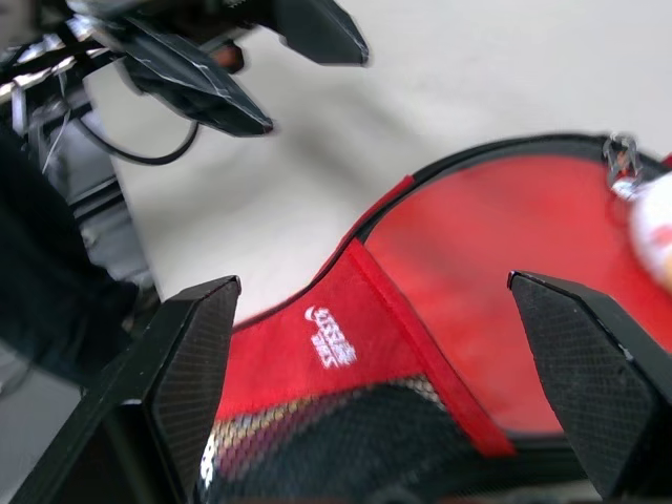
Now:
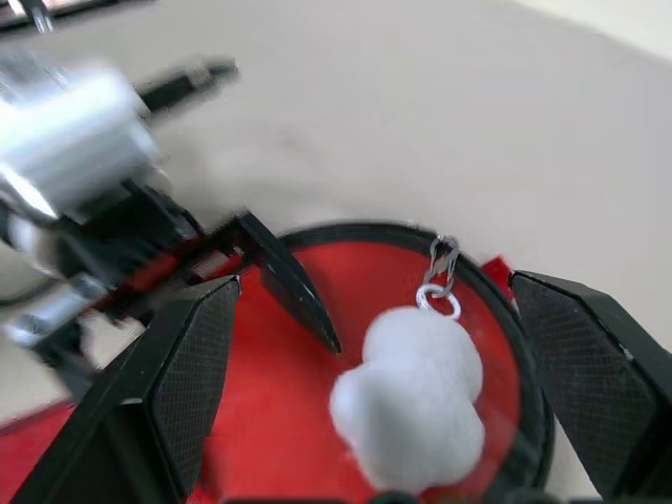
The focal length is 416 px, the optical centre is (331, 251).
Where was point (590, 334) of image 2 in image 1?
on the gripper
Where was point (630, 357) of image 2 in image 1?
on the gripper
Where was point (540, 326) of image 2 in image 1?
on the gripper
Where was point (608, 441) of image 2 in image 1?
on the gripper
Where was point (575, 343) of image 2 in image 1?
on the gripper
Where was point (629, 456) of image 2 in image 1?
on the gripper
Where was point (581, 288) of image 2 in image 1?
on the gripper
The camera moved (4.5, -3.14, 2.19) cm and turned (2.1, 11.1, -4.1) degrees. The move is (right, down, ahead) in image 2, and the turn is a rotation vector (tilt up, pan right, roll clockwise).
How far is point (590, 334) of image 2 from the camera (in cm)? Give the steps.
Same point in image 1: it moves with the camera, so can't triangulate
Depth ≈ 7.2 cm
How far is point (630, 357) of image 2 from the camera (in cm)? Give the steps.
Same point in image 1: it moves with the camera, so can't triangulate
Depth ≈ 6.4 cm
